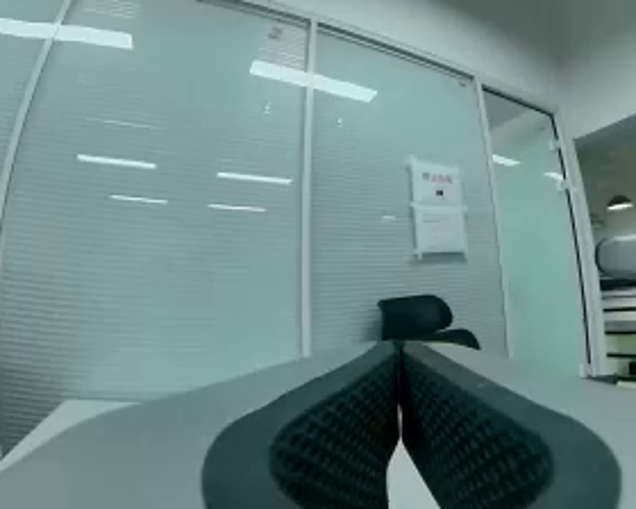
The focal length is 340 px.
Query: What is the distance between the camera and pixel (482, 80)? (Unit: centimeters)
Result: 189.9 cm
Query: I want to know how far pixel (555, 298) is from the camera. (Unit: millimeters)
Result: 1969 mm
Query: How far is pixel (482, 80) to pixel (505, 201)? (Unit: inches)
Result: 33.5 in
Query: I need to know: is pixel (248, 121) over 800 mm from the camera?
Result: Yes
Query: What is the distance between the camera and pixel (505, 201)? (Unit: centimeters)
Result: 187.4 cm
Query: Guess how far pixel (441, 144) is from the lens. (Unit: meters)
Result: 1.724 m
